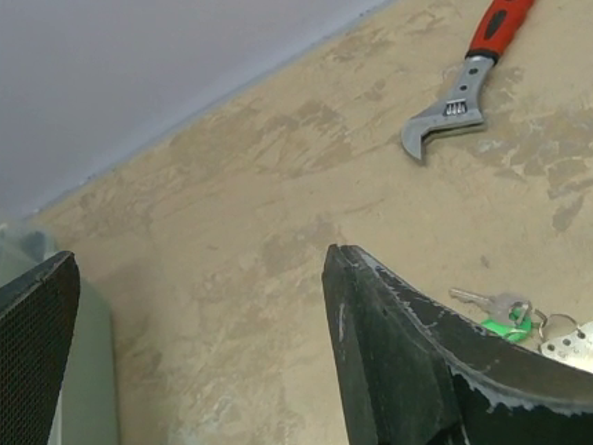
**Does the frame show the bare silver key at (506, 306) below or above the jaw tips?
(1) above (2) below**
(2)

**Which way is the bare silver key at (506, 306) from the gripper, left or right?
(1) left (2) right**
(2)

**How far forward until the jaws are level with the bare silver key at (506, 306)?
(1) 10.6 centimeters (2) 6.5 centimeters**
(1)

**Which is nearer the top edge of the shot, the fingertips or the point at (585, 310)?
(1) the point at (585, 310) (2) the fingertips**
(2)

